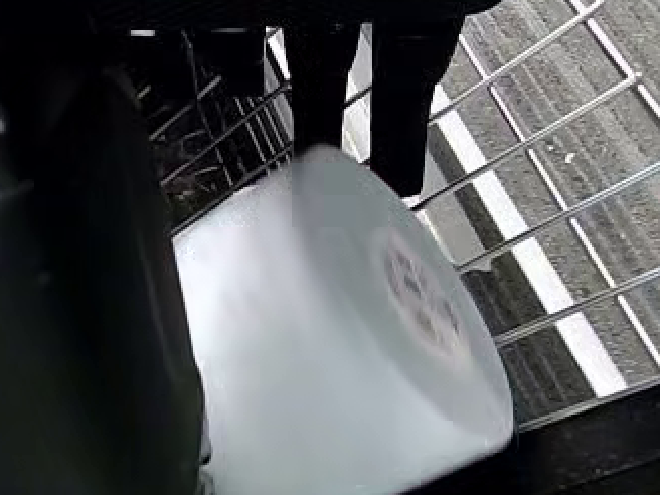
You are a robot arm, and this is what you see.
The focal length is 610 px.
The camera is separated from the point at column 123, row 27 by 59 mm.
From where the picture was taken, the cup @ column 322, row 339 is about 90 mm away.
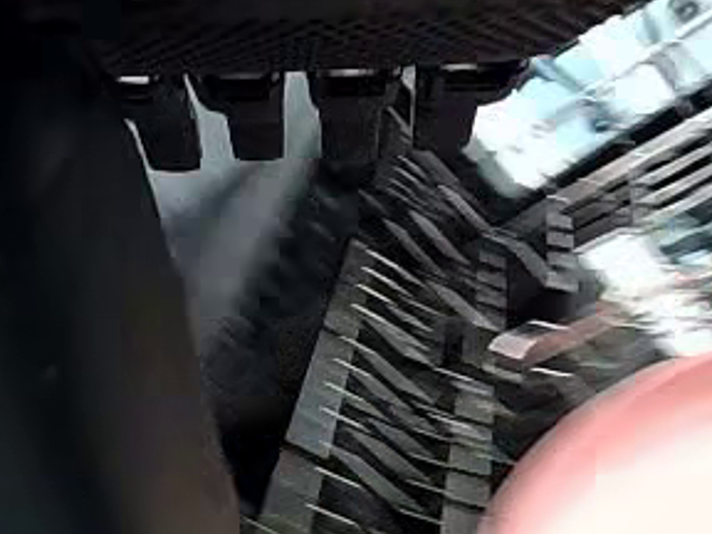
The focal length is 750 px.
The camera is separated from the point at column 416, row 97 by 121 mm.
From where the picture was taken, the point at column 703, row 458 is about 266 mm away.
